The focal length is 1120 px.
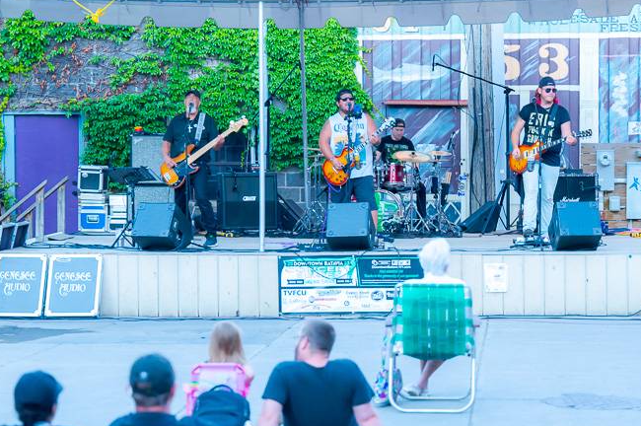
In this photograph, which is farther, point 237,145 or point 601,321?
point 237,145

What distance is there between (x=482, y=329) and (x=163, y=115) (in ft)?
27.5

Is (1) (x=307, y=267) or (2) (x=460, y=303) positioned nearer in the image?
(2) (x=460, y=303)

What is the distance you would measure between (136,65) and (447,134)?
16.5ft

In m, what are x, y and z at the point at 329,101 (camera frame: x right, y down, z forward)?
(0.14, -1.73, 17.20)

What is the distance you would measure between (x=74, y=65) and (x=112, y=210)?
2761 millimetres

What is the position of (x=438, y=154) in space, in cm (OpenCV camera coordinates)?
(158, -79, 1494)

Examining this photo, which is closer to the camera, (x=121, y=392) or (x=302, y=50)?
(x=121, y=392)

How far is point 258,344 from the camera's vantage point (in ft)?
32.8

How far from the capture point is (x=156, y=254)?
1181 cm

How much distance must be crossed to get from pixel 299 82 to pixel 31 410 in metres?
13.4

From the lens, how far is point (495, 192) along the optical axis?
54.7 feet

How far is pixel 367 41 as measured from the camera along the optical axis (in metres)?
17.2

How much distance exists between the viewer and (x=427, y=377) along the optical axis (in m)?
7.58

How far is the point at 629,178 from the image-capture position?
16.2 m

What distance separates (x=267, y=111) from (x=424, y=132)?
2.44m

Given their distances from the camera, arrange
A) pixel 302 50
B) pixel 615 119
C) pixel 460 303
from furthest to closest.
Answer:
pixel 615 119 → pixel 302 50 → pixel 460 303

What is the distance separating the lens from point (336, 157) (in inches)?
515

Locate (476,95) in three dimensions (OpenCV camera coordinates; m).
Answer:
(2.35, -1.77, 16.73)

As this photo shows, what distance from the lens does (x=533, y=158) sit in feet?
42.1

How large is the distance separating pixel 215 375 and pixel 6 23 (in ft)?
44.7

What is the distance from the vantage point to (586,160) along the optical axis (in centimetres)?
1645

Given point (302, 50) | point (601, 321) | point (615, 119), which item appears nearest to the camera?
point (601, 321)
